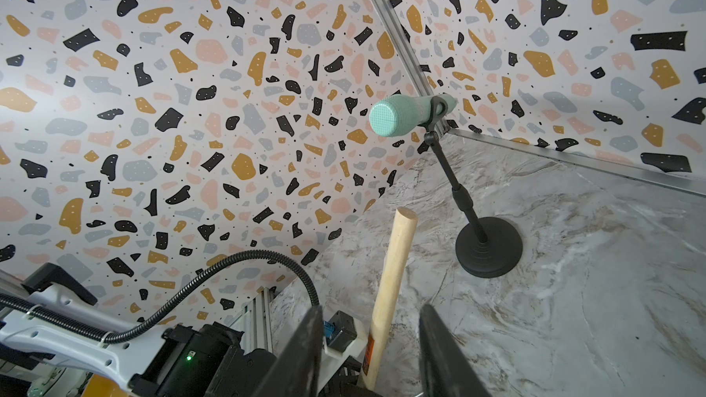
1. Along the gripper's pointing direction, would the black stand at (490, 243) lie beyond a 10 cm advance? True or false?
true
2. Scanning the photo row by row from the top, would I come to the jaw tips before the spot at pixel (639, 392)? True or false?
true
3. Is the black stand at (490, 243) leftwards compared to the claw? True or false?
false
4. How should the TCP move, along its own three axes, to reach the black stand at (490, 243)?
right: 21.2 cm; down: 23.6 cm; forward: 30.8 cm
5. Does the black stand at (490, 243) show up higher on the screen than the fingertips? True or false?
true
